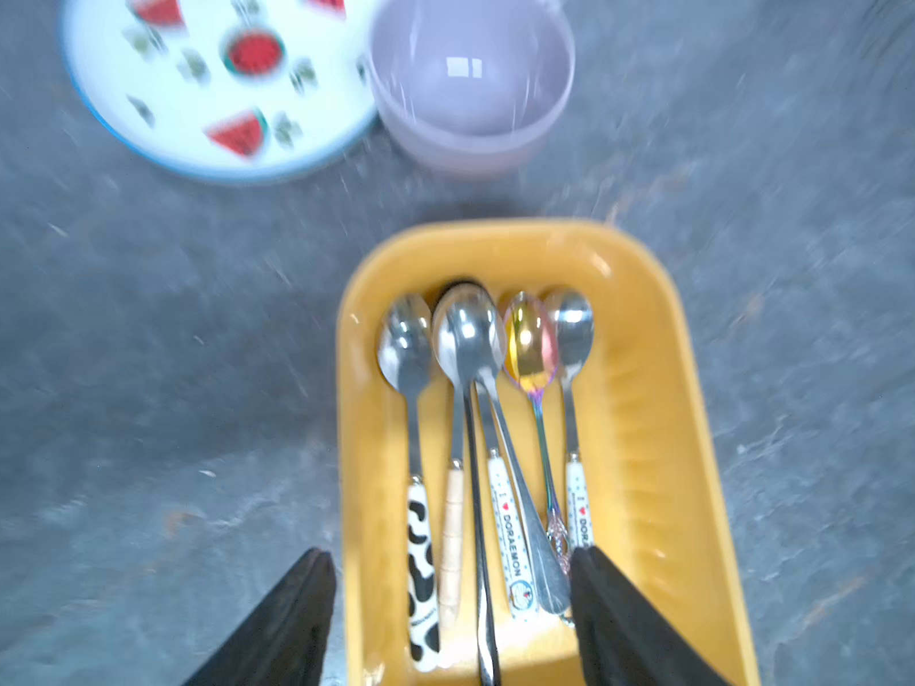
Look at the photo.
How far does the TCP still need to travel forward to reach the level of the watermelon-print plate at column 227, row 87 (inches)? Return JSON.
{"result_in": 9.5}

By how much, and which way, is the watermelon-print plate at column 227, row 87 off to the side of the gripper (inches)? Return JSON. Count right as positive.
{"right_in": -5.9}

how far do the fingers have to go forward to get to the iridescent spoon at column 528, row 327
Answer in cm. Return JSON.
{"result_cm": 14.5}

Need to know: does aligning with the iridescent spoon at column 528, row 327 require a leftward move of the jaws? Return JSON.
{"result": false}

